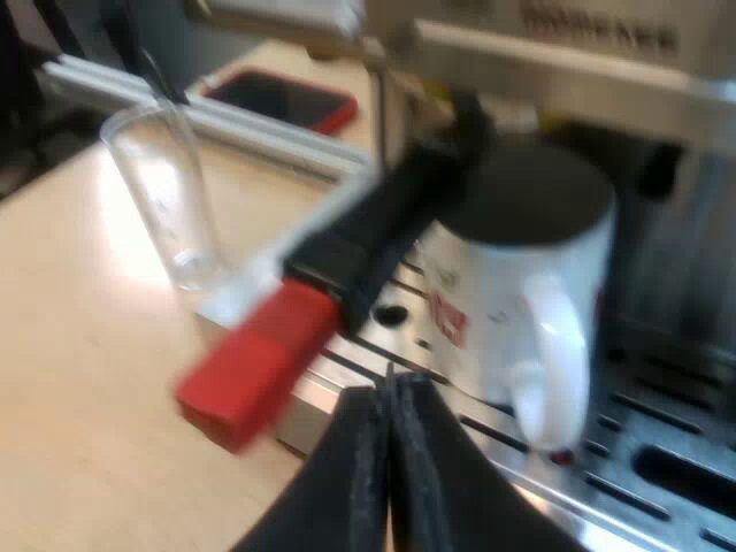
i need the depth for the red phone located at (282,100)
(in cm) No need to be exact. Approx. 66 centimeters
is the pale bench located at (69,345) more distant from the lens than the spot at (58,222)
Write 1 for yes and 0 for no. 0
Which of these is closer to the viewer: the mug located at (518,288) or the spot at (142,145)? The mug located at (518,288)
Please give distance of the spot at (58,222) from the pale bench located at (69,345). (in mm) Approx. 145 millimeters
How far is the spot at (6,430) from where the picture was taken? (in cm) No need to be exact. Approx. 41 centimeters
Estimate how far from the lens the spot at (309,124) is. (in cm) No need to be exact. Approx. 62 centimeters
